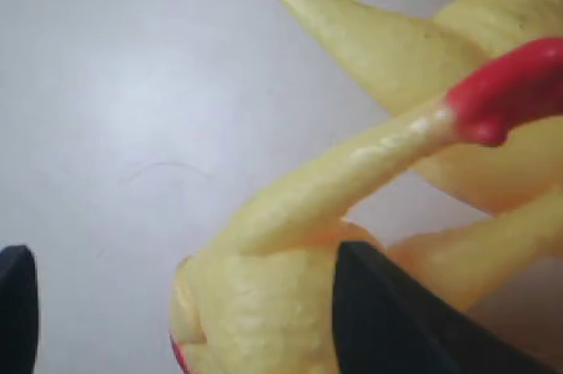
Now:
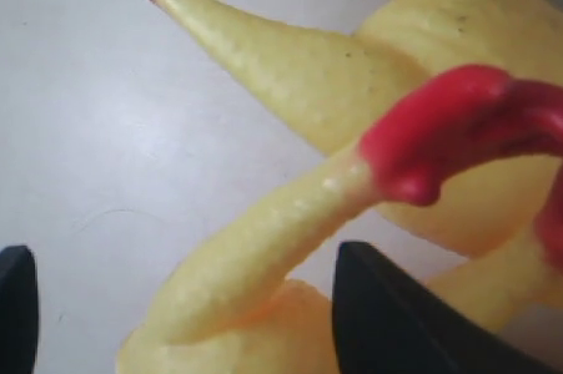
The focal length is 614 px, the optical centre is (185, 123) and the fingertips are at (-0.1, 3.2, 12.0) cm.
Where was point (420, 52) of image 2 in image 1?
[484, 41]
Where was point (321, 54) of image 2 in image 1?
[403, 33]
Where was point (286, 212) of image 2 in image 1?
[371, 148]
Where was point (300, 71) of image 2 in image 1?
[382, 45]
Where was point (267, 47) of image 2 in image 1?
[356, 24]
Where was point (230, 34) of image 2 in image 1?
[324, 10]
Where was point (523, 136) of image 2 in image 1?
out of view
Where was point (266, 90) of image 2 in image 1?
[350, 58]
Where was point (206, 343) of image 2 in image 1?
[276, 256]
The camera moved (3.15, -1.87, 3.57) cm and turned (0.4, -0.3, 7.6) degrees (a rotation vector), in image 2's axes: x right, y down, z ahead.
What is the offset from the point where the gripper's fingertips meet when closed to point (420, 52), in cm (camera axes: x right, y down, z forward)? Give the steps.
Match in image 1: (484, 41)
Lens distortion: small
Corrected for the turn = (484, 41) rotated by (-0.4, 0.3, -7.6) degrees = (474, 6)
Shift in x = 474 - 420 = 54 px
Pixels from centre = 474 - 185 = 289 px
Depth = (focal length × move right - pixels from centre × move ahead) / shift = (614 × 3.15 - 289 × 3.57) / 54 = (1934.1 - 1031.73) / 54 = 902.37 / 54 = 16.7 cm
Right of the camera = (x - centre x) × depth / focal length = (420 - 185) × 16.7 / 614 = 6.4 cm
Down from the camera = (y - centre y) × depth / focal length = (52 - 123) × 16.7 / 614 = -1.9 cm
From the fingertips = (right, down, depth) - fingertips = (6.4, -1.9, 16.7) - (-0.1, 3.2, 12.0) = (6.5, -5.1, 4.7) cm
Would closing now pinch that exact spot? no
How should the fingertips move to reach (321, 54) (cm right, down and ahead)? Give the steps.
Match in image 1: (403, 33)
Lens distortion: small
Corrected for the turn = (403, 33) rotated by (-0.4, 0.3, -7.6) degrees = (393, 9)
Shift in x = 393 - 321 = 72 px
Pixels from centre = 393 - 185 = 208 px
Depth = (focal length × move right - pixels from centre × move ahead) / shift = (614 × 3.15 - 208 × 3.57) / 72 = (1934.1 - 742.56) / 72 = 1191.54 / 72 = 16.5 cm
Right of the camera = (x - centre x) × depth / focal length = (321 - 185) × 16.5 / 614 = 3.7 cm
Down from the camera = (y - centre y) × depth / focal length = (54 - 123) × 16.5 / 614 = -1.9 cm
From the fingertips = (right, down, depth) - fingertips = (3.7, -1.9, 16.5) - (-0.1, 3.2, 12.0) = (3.8, -5.1, 4.5) cm
Would closing now pinch that exact spot? no
